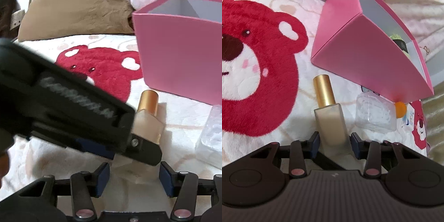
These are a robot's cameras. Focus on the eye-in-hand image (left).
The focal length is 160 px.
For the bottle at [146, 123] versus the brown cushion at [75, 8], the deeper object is the brown cushion.
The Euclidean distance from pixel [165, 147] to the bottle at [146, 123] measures 4.3 cm.
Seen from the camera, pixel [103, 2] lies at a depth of 36.9 cm.
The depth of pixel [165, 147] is 16.8 cm.
